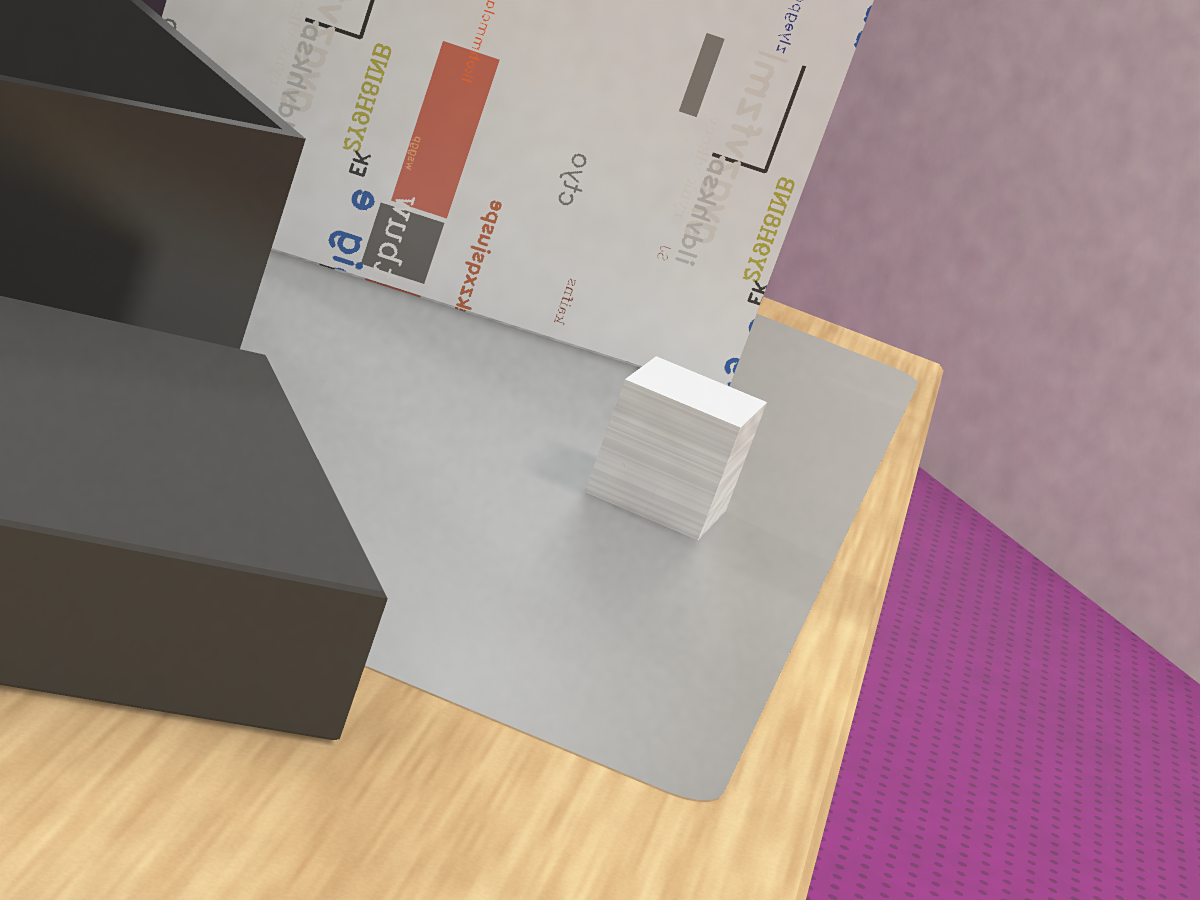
Let me know how far beyond point (469, 758) the cube located at (675, 447) sits along the viewing direction.
Approx. 14.6 centimetres

Can you tell me whether point (255, 276) or point (908, 805) is closer to the camera?
Point (255, 276)

checking depth order, point (1009, 217) or point (296, 422) nearer the camera?
Point (296, 422)

What's the range from the camera to point (873, 202)?
Approx. 432.9 centimetres

